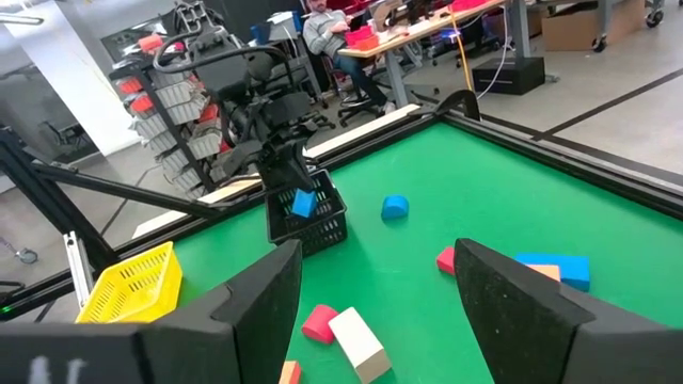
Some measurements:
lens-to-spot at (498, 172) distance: 1.6 feet
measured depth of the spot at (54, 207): 1.9 feet
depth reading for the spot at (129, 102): 7.7 feet
